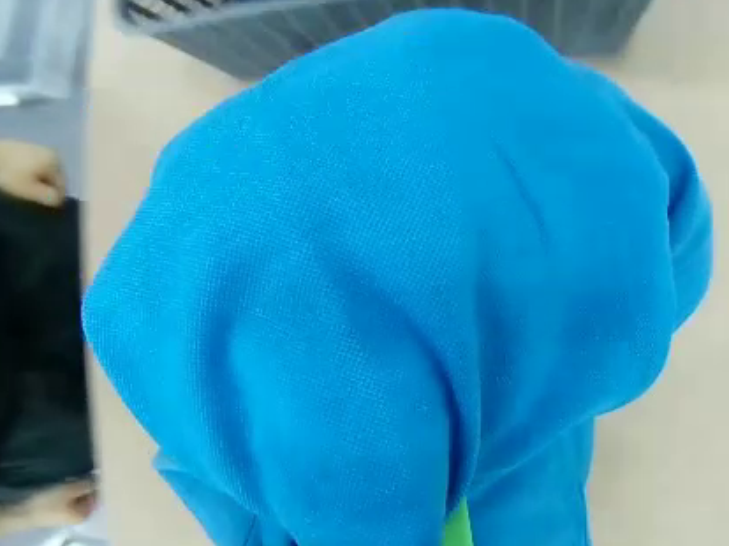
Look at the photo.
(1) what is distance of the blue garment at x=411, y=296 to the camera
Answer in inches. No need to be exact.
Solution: Roughly 4 inches from the viewpoint.
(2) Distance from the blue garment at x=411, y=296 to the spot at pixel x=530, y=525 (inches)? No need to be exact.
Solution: Straight line: 3 inches.
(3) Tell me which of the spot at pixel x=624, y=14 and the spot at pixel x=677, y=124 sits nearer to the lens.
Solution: The spot at pixel x=624, y=14 is closer to the camera.
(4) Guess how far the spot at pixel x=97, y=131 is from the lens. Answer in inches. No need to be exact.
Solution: Close to 19 inches.
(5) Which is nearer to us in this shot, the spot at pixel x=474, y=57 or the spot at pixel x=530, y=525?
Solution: The spot at pixel x=474, y=57 is the nearer one.
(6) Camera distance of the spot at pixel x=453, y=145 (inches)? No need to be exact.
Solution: Approximately 4 inches.
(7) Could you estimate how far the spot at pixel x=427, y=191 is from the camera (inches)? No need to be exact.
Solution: 4 inches.
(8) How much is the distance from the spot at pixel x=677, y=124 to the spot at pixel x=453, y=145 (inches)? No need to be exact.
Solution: roughly 13 inches
